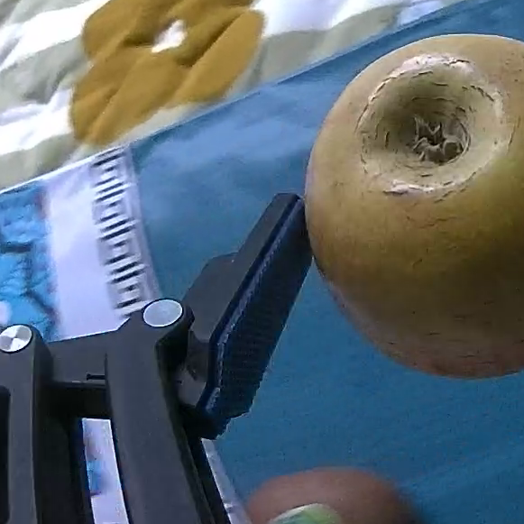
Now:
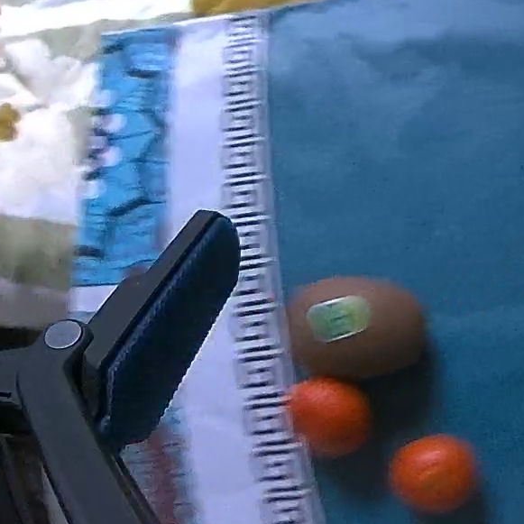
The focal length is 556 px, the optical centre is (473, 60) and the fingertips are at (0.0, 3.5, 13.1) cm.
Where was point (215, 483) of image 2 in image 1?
out of view
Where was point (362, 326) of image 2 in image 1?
out of view
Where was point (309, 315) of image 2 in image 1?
out of view
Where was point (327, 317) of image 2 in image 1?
out of view
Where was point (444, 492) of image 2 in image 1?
out of view
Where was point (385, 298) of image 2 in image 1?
[351, 496]
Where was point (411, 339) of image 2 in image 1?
out of view
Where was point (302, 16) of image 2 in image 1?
[170, 145]
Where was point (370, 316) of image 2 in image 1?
out of view
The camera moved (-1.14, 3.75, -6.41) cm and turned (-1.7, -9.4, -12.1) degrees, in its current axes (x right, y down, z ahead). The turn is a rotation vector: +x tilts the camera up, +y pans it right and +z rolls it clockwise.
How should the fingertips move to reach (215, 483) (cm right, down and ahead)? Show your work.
Same point in image 1: out of view, so can't triangulate
Estimated depth ≈ 19.0 cm
Right of the camera ≈ -12.6 cm
Down from the camera ≈ 20.7 cm
From the fingertips = (right, down, depth) - fingertips = (-12.6, 20.7, 19.0) - (0.0, 3.5, 13.1) = (-12.6, 17.2, 5.9) cm
Between the fingers? no
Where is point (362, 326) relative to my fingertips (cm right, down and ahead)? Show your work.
Same point in image 1: out of view, so can't triangulate
Estimated depth ≈ 21.5 cm
Right of the camera ≈ -4.7 cm
Down from the camera ≈ 11.4 cm
From the fingertips = (right, down, depth) - fingertips = (-4.7, 11.4, 21.5) - (0.0, 3.5, 13.1) = (-4.7, 7.9, 8.4) cm
Between the fingers? no
